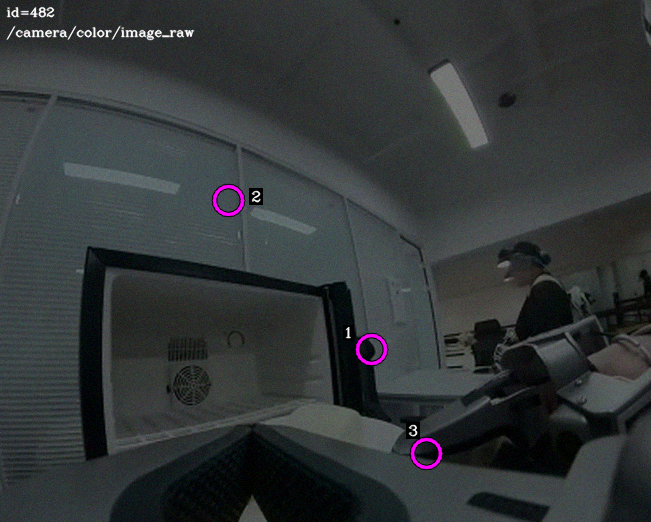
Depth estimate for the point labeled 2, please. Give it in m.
~1.21m
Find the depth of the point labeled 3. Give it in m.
~0.13m
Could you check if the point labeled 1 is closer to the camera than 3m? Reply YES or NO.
YES
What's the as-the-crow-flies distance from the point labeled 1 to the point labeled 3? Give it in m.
~1.34m
